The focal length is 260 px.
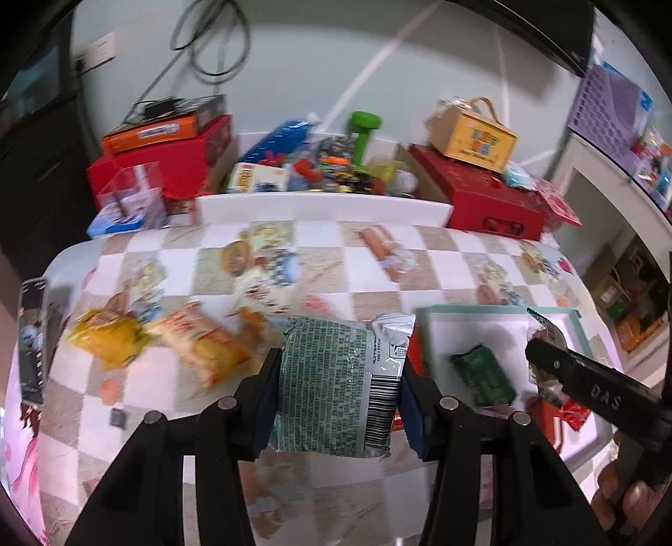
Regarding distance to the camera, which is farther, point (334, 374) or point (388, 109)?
point (388, 109)

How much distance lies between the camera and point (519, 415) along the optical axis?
0.061 metres

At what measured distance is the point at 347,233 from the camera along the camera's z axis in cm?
34.9

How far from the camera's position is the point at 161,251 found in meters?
0.285

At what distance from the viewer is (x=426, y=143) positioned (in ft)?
1.934

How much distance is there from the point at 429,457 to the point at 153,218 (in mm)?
519

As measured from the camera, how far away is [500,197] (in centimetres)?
46.9

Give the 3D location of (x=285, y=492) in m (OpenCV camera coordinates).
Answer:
(-0.040, 0.167, 0.161)

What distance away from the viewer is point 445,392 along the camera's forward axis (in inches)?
9.09

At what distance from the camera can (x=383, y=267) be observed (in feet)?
1.064

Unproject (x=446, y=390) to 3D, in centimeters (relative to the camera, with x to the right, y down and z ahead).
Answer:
(11.4, 10.3, 23.2)

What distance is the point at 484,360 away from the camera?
229mm

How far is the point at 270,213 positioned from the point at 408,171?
28.0 cm

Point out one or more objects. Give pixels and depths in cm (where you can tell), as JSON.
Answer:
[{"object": "small dark green packet", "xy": [483, 374], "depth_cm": 21.8}, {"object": "teal-rimmed tray", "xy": [496, 310], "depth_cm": 27.8}, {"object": "yellow packet", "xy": [107, 336]}, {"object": "green-printed snack packet", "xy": [336, 382], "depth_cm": 9.2}, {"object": "checked tablecloth", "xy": [319, 248], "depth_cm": 32.5}, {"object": "orange-and-cream packet", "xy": [206, 340], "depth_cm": 20.1}]

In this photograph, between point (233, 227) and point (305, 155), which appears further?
point (305, 155)

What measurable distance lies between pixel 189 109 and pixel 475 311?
1.867 feet

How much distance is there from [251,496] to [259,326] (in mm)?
159

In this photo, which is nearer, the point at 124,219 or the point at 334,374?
the point at 334,374
